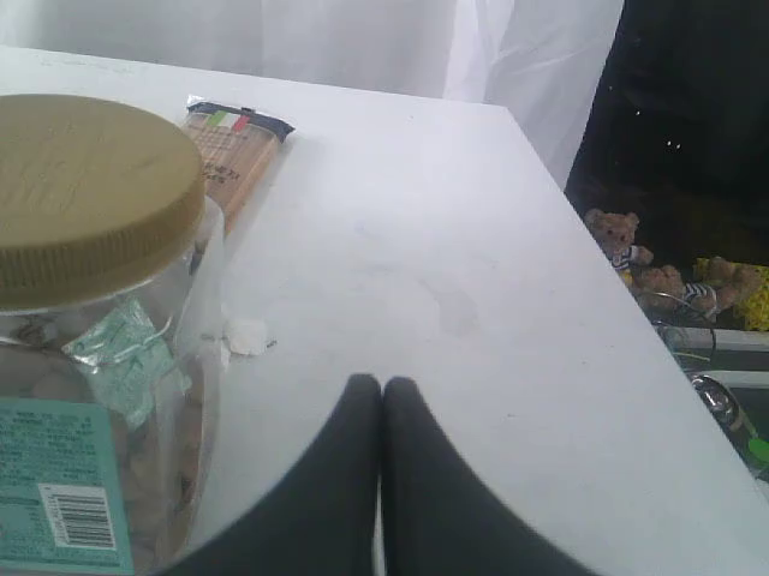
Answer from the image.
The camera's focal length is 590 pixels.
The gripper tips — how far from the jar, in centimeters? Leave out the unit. 8.6
